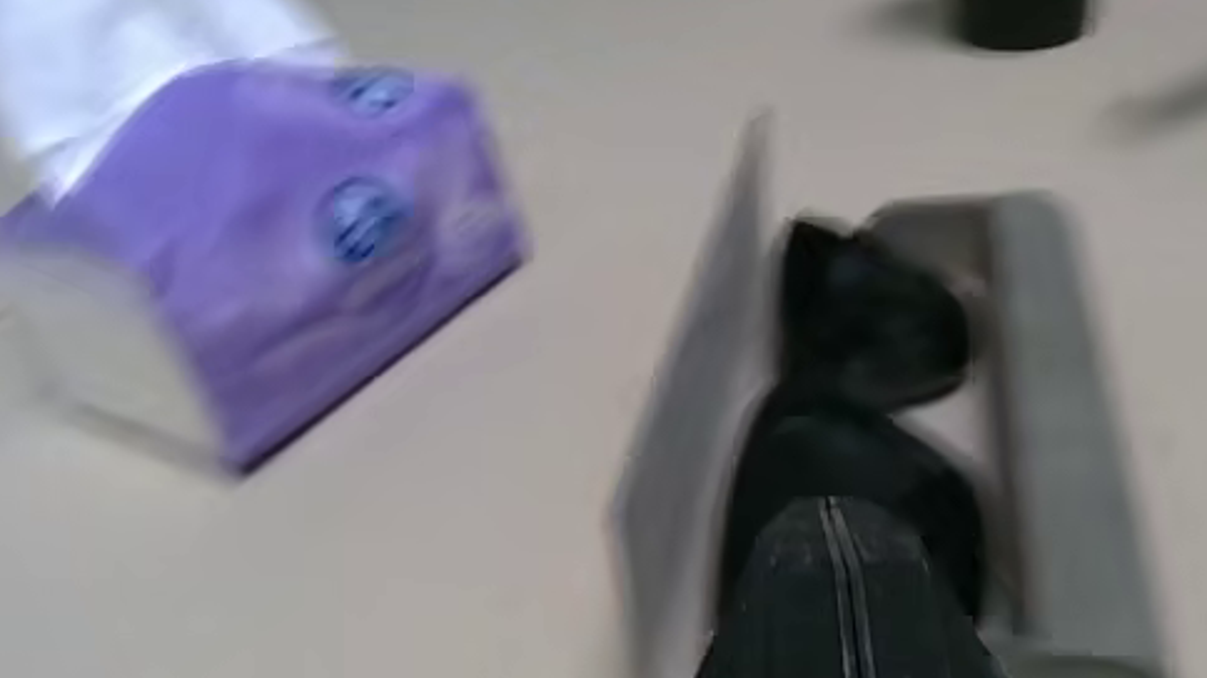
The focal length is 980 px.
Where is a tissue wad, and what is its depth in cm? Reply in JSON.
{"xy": [280, 223], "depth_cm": 24.4}
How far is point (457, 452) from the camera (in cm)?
24.6
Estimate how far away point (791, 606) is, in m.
0.097
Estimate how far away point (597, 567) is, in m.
0.206
